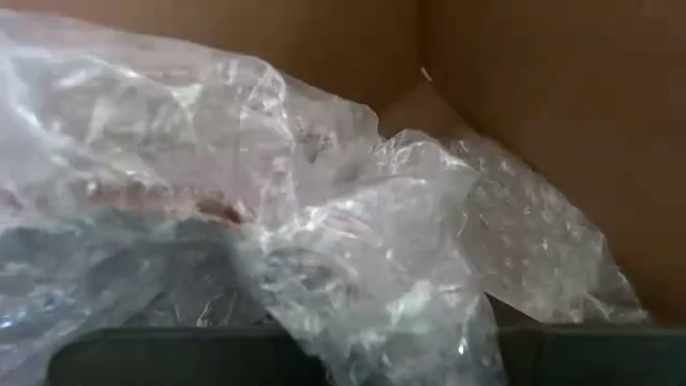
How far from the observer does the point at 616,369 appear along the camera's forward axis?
1.39 inches

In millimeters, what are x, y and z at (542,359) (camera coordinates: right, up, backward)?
(21, -17, -36)

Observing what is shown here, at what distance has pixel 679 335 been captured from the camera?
35 mm

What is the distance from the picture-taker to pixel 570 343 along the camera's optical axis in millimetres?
34

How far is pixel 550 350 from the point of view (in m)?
0.04

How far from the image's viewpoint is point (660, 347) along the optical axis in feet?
0.11

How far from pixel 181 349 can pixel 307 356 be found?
0.01m

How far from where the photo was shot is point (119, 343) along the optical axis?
34 millimetres

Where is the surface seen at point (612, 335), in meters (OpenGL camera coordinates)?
(0.027, -0.014, -0.034)

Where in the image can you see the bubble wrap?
[268,214]

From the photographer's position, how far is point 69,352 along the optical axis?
0.03m

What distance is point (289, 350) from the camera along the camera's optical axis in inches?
1.34
